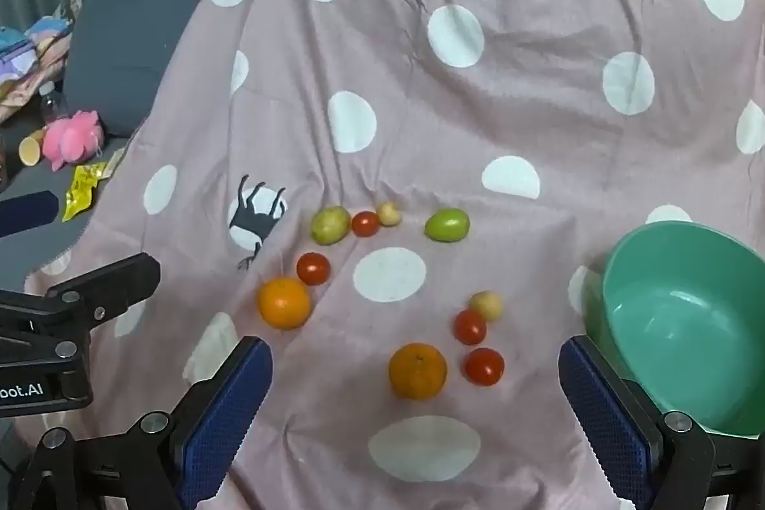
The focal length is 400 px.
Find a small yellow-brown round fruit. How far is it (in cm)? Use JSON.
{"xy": [486, 304], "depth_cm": 31.6}
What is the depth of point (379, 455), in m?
0.212
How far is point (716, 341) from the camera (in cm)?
28.4
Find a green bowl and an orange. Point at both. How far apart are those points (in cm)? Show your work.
Green bowl: at (691, 316), depth ≈ 30.8 cm
Orange: at (418, 369), depth ≈ 25.9 cm
Offset across the image ≈ 26.1 cm
Depth offset = 30.8 - 25.9 = 4.9 cm
Total distance = sqrt(offset across the image^2 + depth offset^2) = sqrt(26.1^2 + 4.9^2) = 26.6 cm
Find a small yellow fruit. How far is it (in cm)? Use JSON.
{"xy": [388, 214], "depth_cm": 41.4}
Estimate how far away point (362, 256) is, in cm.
39.2
